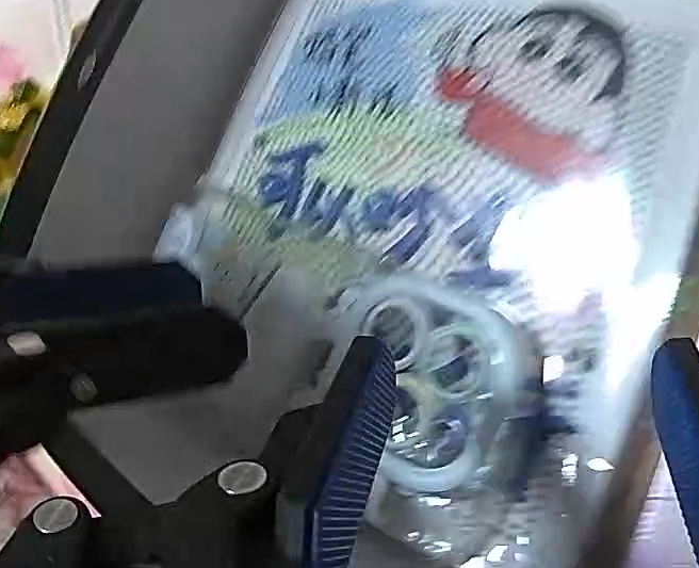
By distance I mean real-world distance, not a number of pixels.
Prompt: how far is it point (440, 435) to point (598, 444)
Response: As the crow flies, point (440, 435) to point (598, 444) is 3.9 centimetres.

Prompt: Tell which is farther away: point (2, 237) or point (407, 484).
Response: Measured from the camera, the farther of point (2, 237) and point (407, 484) is point (2, 237).

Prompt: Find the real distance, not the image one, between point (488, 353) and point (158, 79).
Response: A straight line from point (488, 353) to point (158, 79) would be 15.0 centimetres long.

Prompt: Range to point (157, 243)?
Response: From where the picture was taken, point (157, 243) is about 24.1 centimetres away.

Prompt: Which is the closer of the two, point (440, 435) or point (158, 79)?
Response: Looking at point (440, 435) and point (158, 79), what sits nearer the lens is point (440, 435).

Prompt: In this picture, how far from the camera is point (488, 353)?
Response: The camera is separated from point (488, 353) by 16.0 centimetres.

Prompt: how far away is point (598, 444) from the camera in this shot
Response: The estimated depth of point (598, 444) from the camera is 14.7 centimetres.

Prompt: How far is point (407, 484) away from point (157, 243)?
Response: The distance of point (407, 484) from point (157, 243) is about 13.1 centimetres.

